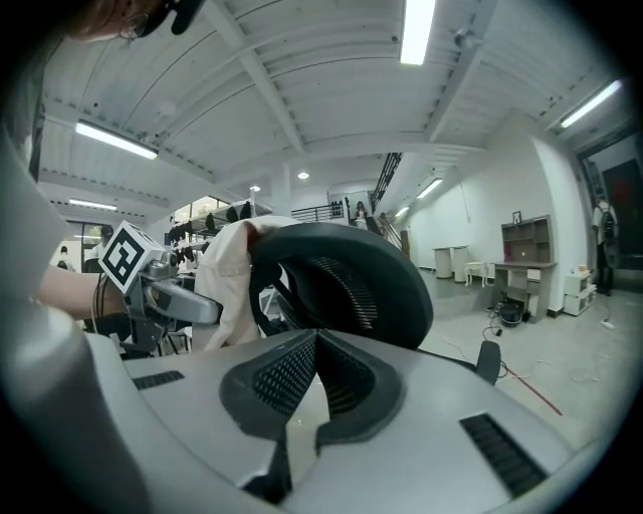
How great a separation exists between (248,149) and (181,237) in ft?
6.156

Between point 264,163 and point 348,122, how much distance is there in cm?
149.9

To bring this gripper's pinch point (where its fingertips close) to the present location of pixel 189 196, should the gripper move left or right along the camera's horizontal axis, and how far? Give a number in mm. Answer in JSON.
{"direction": "left", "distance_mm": 3085}

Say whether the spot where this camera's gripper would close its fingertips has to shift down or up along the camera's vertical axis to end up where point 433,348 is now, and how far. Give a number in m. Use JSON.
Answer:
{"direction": "down", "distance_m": 0.952}

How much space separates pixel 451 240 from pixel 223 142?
5.145 m

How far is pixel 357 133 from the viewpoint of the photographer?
1.960m

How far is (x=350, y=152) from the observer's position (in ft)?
6.890

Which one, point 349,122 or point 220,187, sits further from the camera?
point 220,187

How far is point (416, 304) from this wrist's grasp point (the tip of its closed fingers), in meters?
0.098

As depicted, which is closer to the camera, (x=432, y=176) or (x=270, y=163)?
(x=270, y=163)

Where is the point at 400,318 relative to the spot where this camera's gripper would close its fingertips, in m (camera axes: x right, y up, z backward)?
(0.085, -0.010, -0.028)

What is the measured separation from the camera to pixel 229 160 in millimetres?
2243

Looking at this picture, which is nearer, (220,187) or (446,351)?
(446,351)

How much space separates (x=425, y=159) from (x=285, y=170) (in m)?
2.519

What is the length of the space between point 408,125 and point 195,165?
3.683 m

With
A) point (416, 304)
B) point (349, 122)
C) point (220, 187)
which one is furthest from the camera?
point (220, 187)

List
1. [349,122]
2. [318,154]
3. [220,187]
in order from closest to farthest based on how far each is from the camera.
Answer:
[349,122], [318,154], [220,187]

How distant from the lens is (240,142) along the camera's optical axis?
1.880 meters

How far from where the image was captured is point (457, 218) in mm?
2816

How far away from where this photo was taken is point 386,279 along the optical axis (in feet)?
0.428

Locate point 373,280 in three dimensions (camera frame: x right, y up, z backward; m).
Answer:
(0.049, -0.024, -0.136)

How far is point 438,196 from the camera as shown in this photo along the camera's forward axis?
3.345 meters

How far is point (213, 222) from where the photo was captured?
1877mm

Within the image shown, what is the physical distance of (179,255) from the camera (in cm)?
200.3

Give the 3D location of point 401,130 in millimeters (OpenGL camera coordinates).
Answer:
(1260, 1966, -1819)

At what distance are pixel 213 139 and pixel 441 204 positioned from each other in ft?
16.602

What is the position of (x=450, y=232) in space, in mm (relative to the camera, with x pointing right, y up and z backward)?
(3255, 572, -3124)
